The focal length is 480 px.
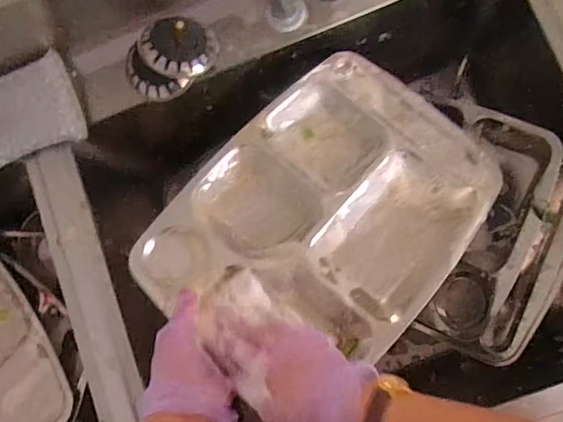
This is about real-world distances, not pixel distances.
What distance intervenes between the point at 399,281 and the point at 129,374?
0.285m

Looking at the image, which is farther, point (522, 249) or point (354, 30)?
point (354, 30)

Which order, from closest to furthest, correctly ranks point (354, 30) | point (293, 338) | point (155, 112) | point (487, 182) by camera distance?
1. point (293, 338)
2. point (487, 182)
3. point (354, 30)
4. point (155, 112)

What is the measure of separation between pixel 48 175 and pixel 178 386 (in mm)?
277

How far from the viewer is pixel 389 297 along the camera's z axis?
1.541ft

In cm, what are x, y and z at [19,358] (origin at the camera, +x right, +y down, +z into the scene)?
(-32.4, 18.4, 62.8)

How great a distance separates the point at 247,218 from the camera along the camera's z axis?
506 mm

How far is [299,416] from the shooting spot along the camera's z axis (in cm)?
37.7

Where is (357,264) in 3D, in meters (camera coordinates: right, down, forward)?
(0.077, 0.054, 0.485)

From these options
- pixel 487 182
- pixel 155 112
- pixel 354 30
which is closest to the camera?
pixel 487 182

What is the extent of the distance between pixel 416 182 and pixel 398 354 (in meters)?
0.289

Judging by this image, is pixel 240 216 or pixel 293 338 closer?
pixel 293 338

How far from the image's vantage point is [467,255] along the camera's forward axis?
0.521 metres

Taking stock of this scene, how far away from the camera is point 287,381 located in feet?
1.270

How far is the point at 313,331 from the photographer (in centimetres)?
44.3

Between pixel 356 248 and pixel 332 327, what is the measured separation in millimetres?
85

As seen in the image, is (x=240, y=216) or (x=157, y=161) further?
(x=157, y=161)

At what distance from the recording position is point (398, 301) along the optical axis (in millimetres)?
467

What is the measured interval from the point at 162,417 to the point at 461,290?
0.323 m

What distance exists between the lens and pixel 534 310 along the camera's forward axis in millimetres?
469

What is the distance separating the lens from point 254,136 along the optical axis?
511mm

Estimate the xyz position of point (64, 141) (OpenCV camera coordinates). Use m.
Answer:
(-0.227, -0.074, 0.526)

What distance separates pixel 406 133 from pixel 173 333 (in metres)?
0.308
